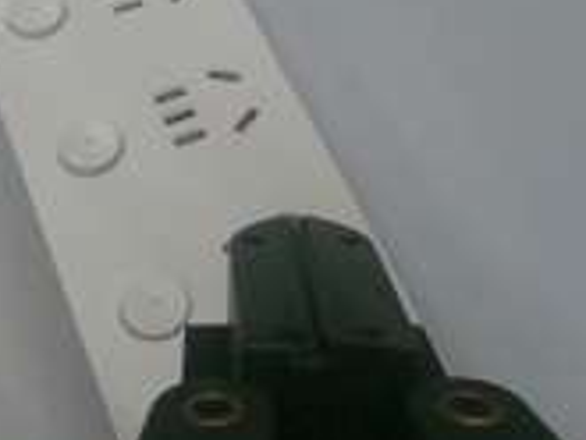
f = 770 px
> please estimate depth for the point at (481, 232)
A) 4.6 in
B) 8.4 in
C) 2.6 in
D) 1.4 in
B
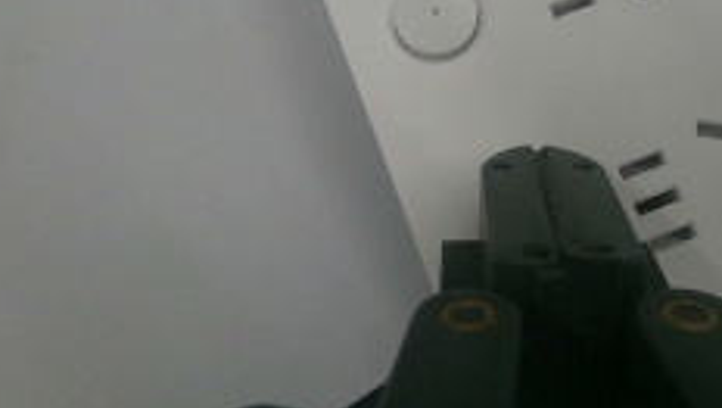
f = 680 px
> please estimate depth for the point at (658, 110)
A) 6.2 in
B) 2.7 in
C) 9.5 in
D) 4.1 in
D
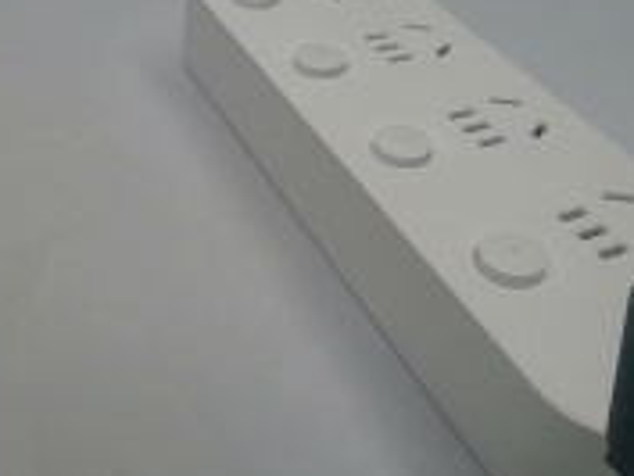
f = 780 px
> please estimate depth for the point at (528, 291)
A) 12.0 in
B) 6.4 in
B
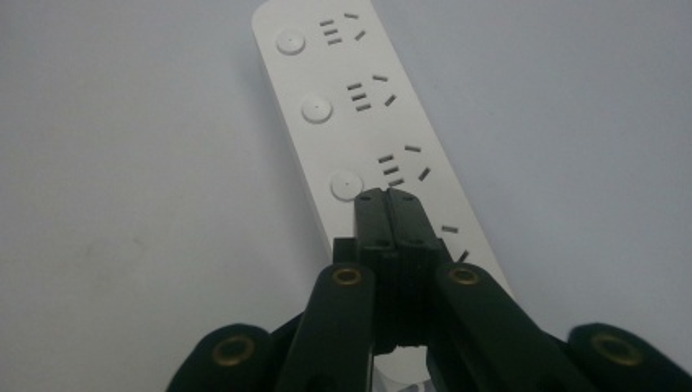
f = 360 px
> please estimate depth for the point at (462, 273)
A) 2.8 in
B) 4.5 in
A
